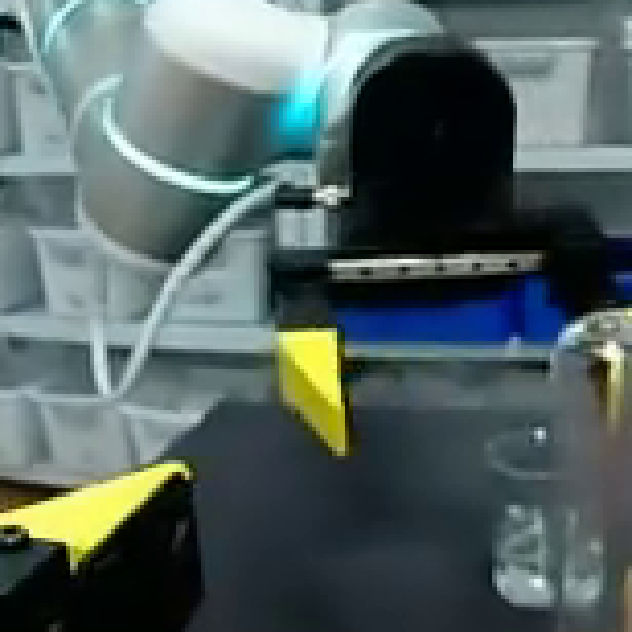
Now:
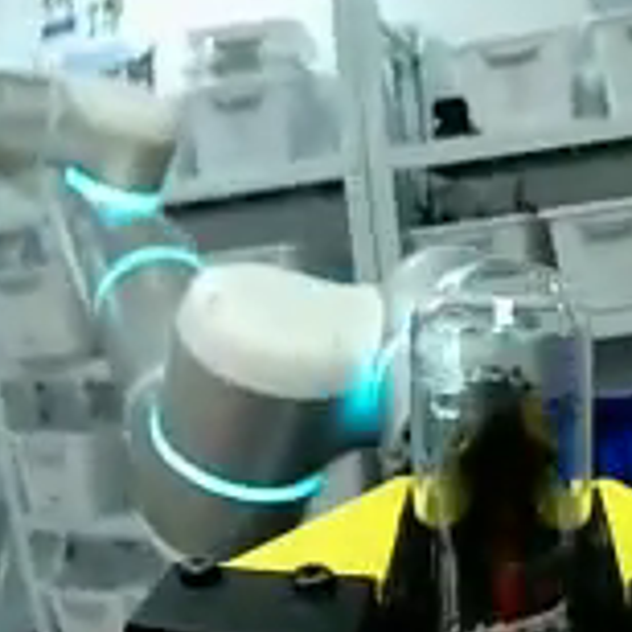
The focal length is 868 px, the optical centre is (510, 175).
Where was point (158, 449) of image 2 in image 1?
[110, 142]
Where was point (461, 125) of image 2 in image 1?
out of view
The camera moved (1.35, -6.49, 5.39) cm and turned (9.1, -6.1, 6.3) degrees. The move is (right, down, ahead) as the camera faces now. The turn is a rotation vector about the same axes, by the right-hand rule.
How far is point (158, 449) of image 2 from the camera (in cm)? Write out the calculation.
In image 1: (110, 142)
Lens distortion: too large to triangulate
Depth by eye ~ 43.8 cm
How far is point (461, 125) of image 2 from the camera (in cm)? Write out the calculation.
In image 1: out of view, so can't triangulate
Depth by eye ~ 218.2 cm
